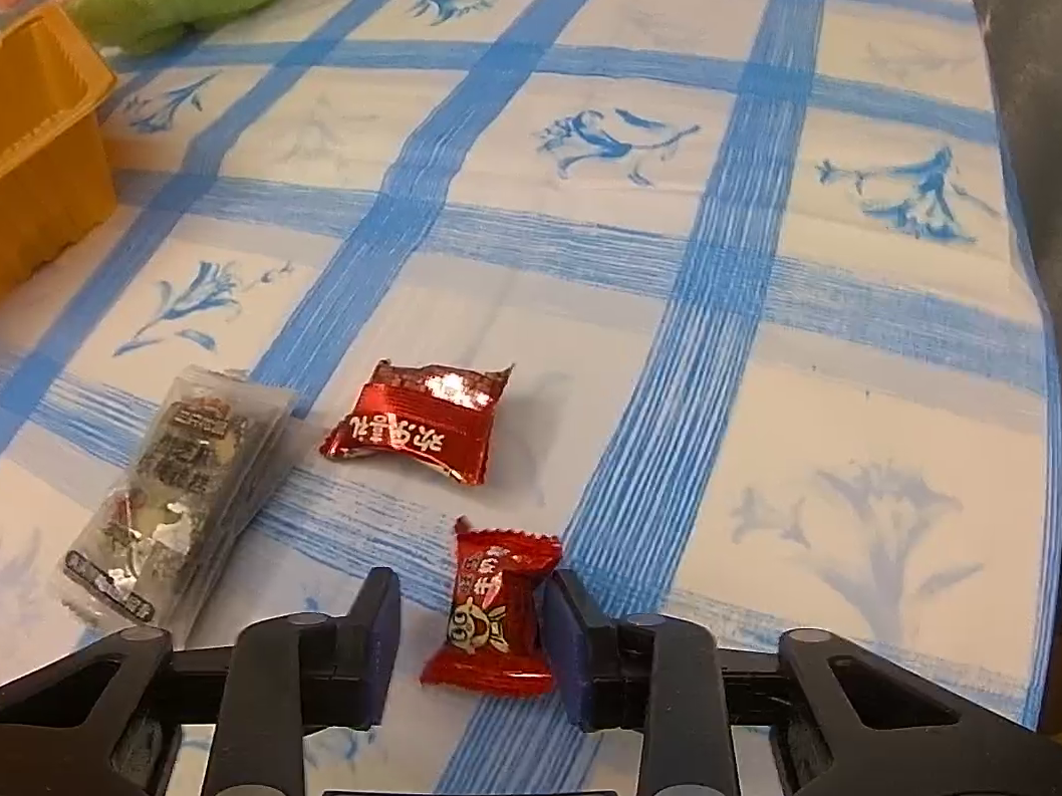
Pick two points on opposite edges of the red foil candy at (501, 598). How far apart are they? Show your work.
Real size ≈ 3.7 cm
Endpoints: (484, 691), (515, 532)
Apparent size = √((515 - 484)² + (691 - 532)²) = 162 px
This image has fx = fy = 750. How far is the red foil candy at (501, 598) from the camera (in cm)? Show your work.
Distance = focal length · real size / apparent size = 750 · 3.7 / 162 = 17.1 cm
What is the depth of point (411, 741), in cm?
16.1
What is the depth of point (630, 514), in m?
0.18
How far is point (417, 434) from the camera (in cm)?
19.5
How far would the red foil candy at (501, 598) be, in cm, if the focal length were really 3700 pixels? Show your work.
Distance = focal length · real size / apparent size = 3700 · 3.7 / 162 = 84.5 cm
